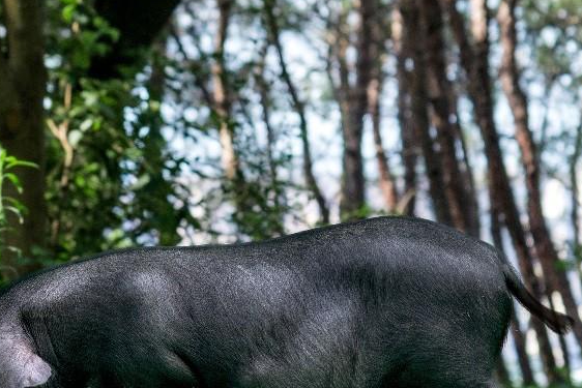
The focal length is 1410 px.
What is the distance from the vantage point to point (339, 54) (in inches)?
989

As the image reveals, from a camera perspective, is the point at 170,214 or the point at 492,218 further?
the point at 492,218

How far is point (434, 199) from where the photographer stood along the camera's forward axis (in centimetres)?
1244

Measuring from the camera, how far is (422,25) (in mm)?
12524

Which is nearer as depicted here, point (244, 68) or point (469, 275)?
point (469, 275)

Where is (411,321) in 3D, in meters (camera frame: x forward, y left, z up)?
(4.57, -0.39, -0.41)

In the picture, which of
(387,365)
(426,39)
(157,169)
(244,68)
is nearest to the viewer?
(387,365)

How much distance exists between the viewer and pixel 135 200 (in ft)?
34.0

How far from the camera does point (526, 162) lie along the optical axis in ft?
50.1

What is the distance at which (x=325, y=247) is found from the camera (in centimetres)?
474

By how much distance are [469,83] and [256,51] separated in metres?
4.71

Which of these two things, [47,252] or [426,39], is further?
[426,39]

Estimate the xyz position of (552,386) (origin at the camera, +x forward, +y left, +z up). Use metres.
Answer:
(12.74, -2.37, -1.75)

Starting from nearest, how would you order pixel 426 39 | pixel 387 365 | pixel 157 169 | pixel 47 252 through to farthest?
pixel 387 365
pixel 47 252
pixel 157 169
pixel 426 39

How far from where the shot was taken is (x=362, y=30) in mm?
21748

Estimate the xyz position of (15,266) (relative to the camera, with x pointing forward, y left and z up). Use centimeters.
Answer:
(791, 155, -41)

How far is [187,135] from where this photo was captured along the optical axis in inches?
426

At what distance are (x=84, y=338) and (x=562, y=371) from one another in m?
9.56

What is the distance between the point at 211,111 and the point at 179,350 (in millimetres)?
6616

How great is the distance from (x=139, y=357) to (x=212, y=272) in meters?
0.38

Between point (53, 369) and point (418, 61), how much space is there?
8329mm

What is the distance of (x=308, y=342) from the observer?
180 inches

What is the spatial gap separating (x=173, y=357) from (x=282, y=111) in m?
20.6
